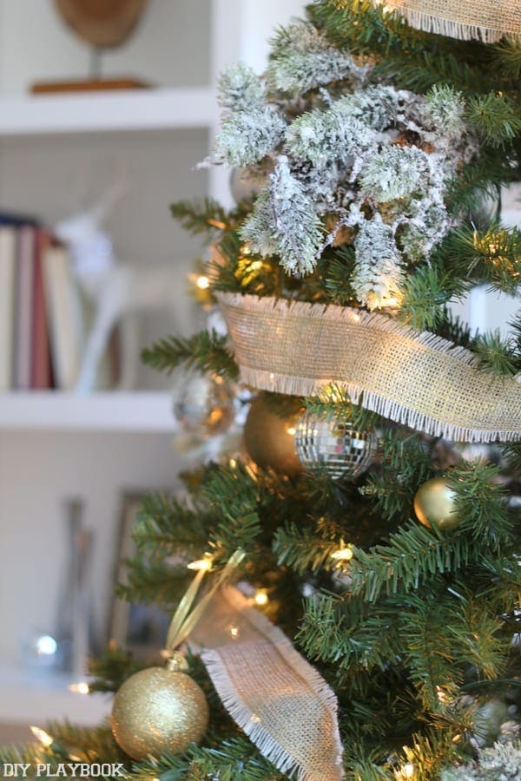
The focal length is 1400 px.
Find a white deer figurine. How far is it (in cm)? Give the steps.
Position in the image: (113, 290)
Endpoints: (101, 198), (132, 387)
Apparent size = √((132 - 101)² + (387 - 198)²) = 192 px
Real size ≈ 27.3 cm
Distance = focal length · real size / apparent size = 1400 · 27.3 / 192 = 199.1 cm
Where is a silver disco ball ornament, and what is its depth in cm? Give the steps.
Position in the image: (333, 446)
Endpoints: (295, 435), (372, 458)
Apparent size = √((372 - 295)² + (458 - 435)²) = 80 px
Real size ≈ 6.5 cm
Distance = focal length · real size / apparent size = 1400 · 6.5 / 80 = 113.8 cm
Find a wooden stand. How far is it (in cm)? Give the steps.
Position in the image: (88, 85)
Endpoints: (30, 88), (149, 84)
Apparent size = √((149 - 30)² + (88 - 84)²) = 119 px
Real size ≈ 16.5 cm
Distance = focal length · real size / apparent size = 1400 · 16.5 / 119 = 194.1 cm
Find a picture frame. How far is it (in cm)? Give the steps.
Position in the image: (124, 613)
Endpoints: (124, 493), (140, 659)
Apparent size = √((140 - 124)² + (659 - 493)²) = 167 px
Real size ≈ 23.7 cm
Distance = focal length · real size / apparent size = 1400 · 23.7 / 167 = 198.7 cm
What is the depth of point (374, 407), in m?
1.106
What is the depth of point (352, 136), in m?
1.102
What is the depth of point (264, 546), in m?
1.201
